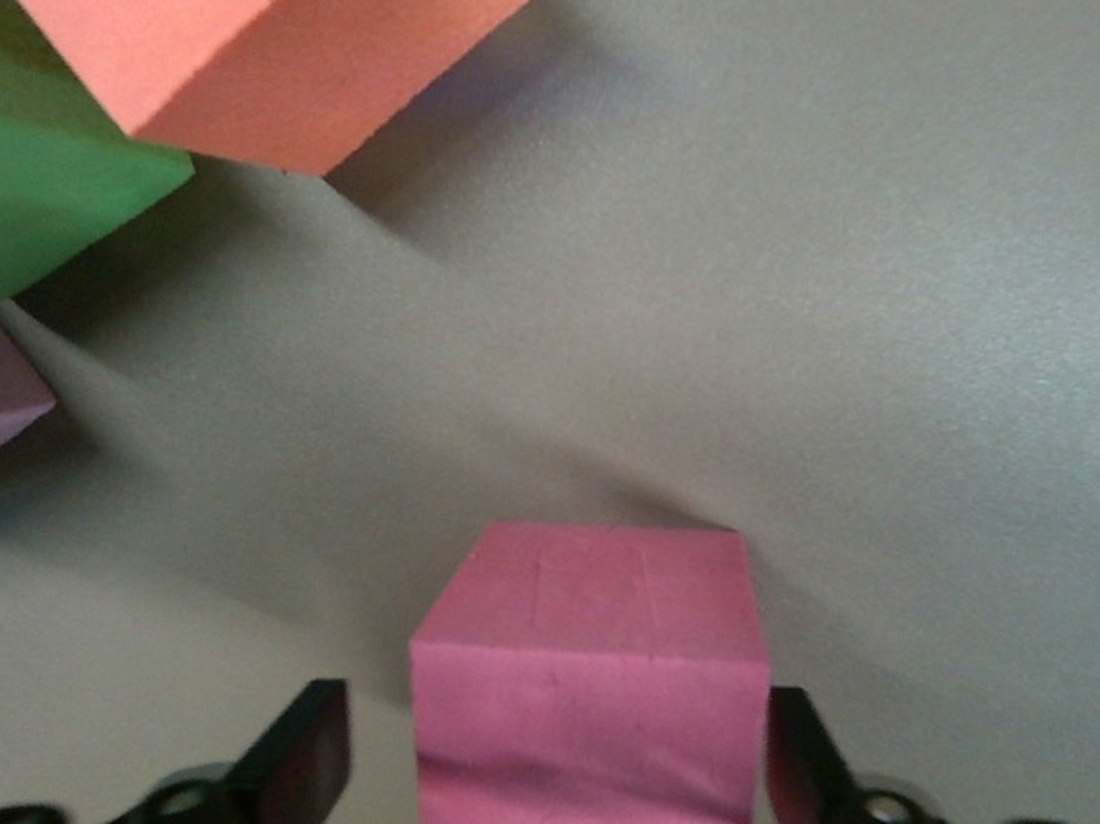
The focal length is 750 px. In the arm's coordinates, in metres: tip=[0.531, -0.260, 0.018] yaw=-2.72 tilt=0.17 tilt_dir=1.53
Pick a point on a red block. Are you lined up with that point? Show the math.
Red block: pixel (588, 718)
Going straight down, the gripper lands at: (558, 728)
Gap right in the image ~ 0.011 m
Gap up in the image ~ 0.026 m
Image right, in the arm's axes = (cos(yaw), sin(yaw)) = (cos(-2.72), sin(-2.72)) = (-0.912, -0.409)
Image up, in the arm's axes = (-sin(yaw), cos(yaw)) = (0.409, -0.912)
Move = gap right * image right + gap up * image up = 0.011 * (-0.912, -0.409) + 0.026 * (0.409, -0.912) = (0.001, -0.028) m
Goal = tip + move = (0.531, -0.260) + (0.001, -0.028) = (0.532, -0.288) m
Length of the move = sqrt(0.001**2 + (-0.028)**2) = 0.028 m
Lined up (within 0.02 m)? 0.028 >= 0.02, so no
